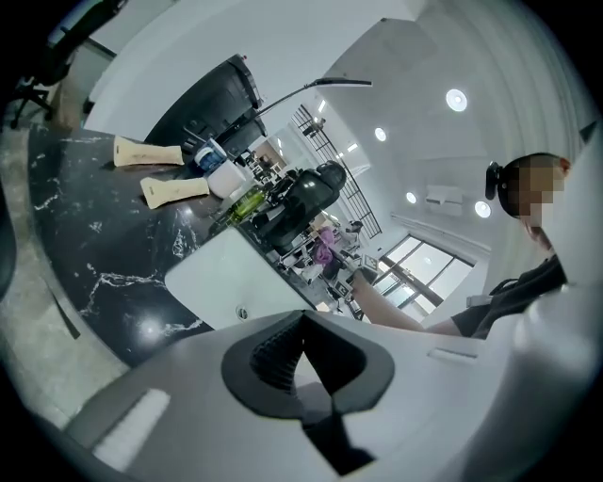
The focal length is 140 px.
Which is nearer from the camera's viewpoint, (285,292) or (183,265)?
(183,265)

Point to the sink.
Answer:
(236,282)

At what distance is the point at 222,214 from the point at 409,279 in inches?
233.50

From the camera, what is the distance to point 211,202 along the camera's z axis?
0.329 m

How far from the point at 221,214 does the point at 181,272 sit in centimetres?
22.3

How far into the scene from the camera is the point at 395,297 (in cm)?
429.5

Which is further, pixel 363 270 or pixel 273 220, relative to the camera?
pixel 273 220

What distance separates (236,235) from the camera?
38.9cm

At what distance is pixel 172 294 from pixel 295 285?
0.403 m

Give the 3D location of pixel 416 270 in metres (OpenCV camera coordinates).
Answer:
(4.344, 1.107, 4.409)

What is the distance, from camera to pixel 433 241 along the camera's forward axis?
447.7 cm

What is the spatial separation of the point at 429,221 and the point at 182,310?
22.898ft

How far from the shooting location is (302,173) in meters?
1.156

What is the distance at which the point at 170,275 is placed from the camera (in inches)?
5.29

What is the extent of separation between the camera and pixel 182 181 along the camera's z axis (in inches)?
8.22

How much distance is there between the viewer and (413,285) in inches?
160.85

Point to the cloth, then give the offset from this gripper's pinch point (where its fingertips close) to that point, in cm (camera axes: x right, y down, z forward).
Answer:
[325, 247], offset (7.4, -3.4, 36.0)

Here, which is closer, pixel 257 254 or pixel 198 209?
pixel 198 209

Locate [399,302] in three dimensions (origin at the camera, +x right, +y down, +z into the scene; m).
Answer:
(3.364, 2.095, 4.041)
